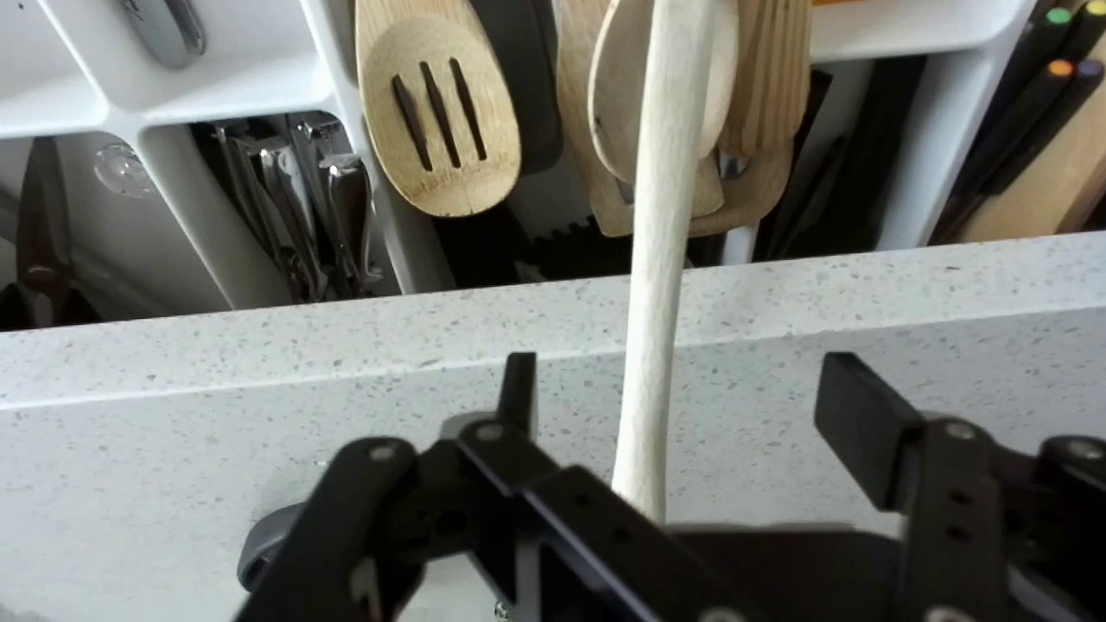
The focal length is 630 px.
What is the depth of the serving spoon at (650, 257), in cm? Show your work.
True size ≈ 1.6 cm
Endpoints: (632, 256), (683, 261)
Size in the image = sqrt((683 - 632)^2 + (261 - 256)^2) = 51 px
Distance = focal length * true size / size in the image = 630 * 1.6 / 51 = 19.8 cm
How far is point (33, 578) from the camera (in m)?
0.324
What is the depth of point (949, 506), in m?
0.092
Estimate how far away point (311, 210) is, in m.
0.310
